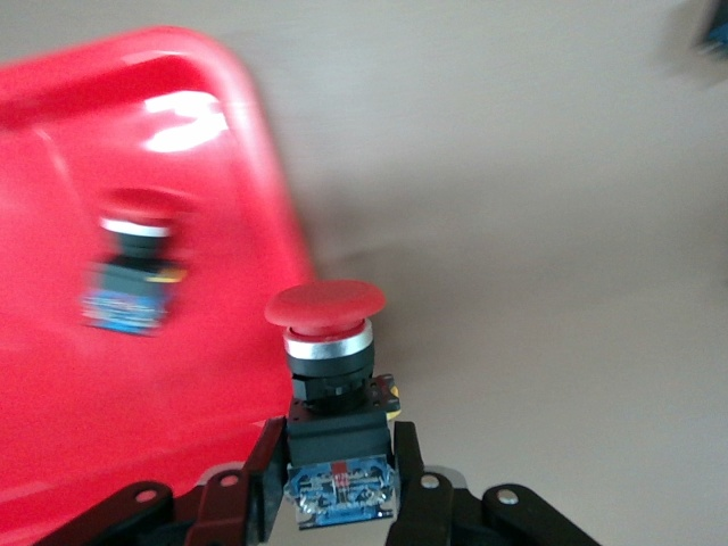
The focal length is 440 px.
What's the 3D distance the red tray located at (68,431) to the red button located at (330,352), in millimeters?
250 millimeters
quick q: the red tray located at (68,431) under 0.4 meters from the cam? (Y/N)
Y
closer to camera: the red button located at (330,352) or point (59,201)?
The red button located at (330,352)
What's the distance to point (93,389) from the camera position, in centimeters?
28.4 centimeters
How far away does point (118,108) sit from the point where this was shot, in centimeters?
24.1 centimeters
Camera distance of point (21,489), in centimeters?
29.6 centimeters
